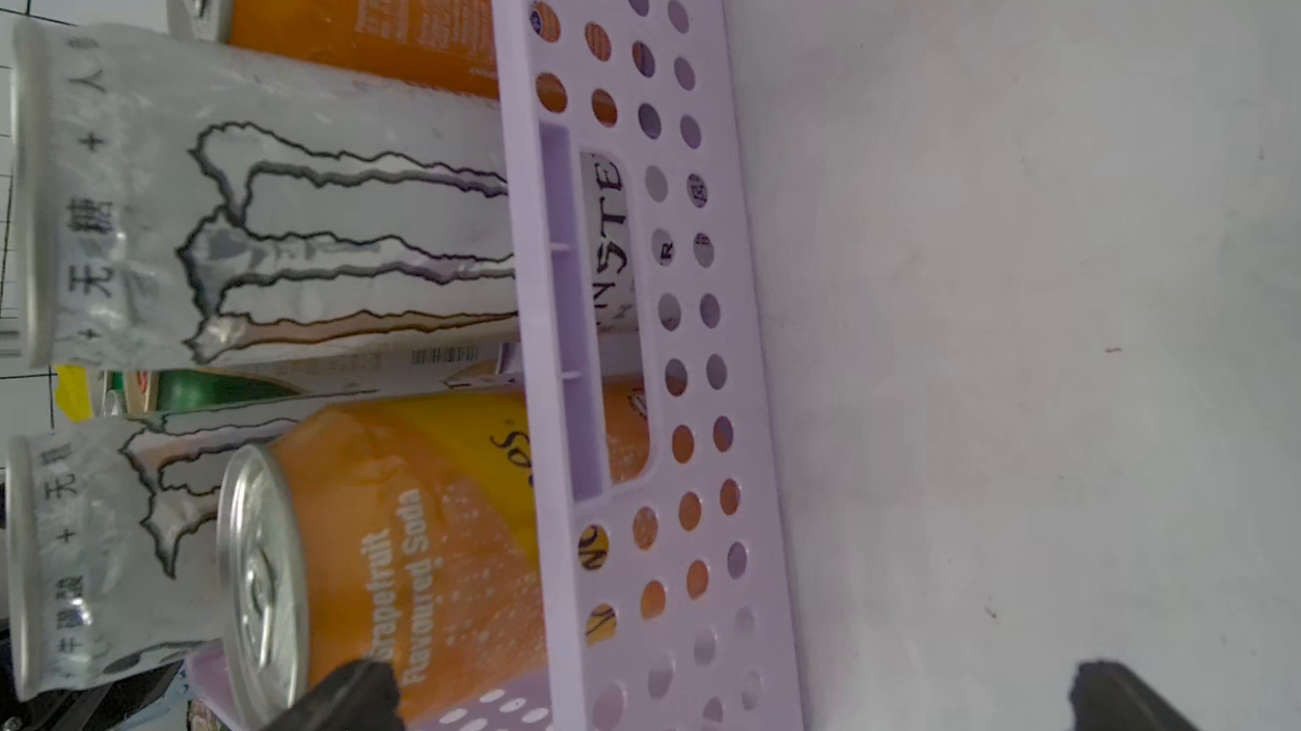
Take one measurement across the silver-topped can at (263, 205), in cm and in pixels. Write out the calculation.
Actual size: about 5.5 cm
Endpoints: (262, 55), (265, 360)
Size in pixels = sqrt((265 - 262)^2 + (360 - 55)^2) = 305 px
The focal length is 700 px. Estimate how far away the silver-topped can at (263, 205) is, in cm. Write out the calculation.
Depth = focal length * actual size / size in pixels = 700 * 5.5 / 305 = 12.6 cm
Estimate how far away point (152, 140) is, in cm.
12.0
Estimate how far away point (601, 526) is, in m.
0.147
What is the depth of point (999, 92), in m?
0.156
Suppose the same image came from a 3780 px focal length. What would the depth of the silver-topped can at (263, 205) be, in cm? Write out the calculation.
Depth = focal length * actual size / size in pixels = 3780 * 5.5 / 305 = 68.2 cm
